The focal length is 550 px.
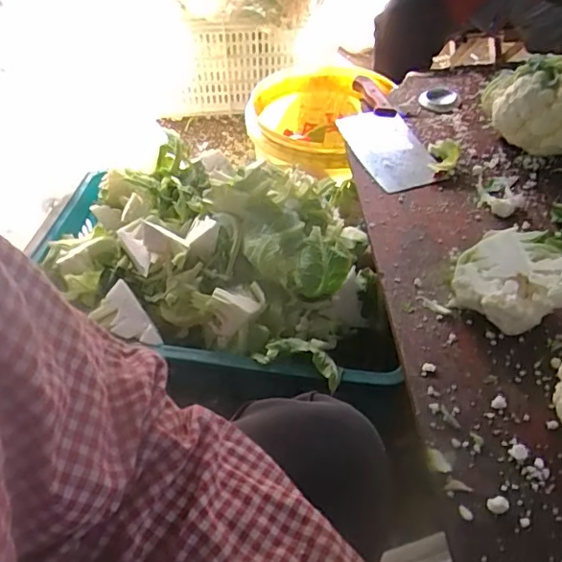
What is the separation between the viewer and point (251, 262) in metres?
0.65

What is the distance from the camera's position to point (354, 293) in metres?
0.63

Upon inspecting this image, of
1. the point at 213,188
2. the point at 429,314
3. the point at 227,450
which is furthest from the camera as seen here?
the point at 213,188

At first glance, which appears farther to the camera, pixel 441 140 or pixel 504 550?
pixel 441 140

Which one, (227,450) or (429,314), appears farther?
(429,314)

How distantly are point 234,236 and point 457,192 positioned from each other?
0.28 metres

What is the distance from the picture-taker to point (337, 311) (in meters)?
0.65

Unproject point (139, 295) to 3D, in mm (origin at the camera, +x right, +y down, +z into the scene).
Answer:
(-172, 18, 668)

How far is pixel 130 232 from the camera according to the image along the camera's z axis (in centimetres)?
67.5

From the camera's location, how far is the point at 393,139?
30.72 inches

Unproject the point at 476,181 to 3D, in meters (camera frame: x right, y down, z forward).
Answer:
(0.245, -0.125, 0.689)

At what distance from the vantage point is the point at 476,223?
0.64 m

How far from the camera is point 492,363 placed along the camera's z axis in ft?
1.67

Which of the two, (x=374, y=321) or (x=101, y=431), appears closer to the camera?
(x=101, y=431)

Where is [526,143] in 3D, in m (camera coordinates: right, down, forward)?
(0.314, -0.176, 0.701)

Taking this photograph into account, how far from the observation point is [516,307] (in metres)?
0.49

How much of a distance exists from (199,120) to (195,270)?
0.85 meters

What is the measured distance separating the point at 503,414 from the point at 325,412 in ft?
0.60

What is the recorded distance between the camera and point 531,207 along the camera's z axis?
0.65m

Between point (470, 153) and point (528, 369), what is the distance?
338 mm

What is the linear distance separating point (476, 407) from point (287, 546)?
0.847ft

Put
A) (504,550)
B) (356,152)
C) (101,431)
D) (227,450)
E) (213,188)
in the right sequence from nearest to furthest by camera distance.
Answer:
(101,431) → (227,450) → (504,550) → (213,188) → (356,152)

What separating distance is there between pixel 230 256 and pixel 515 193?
0.36 meters
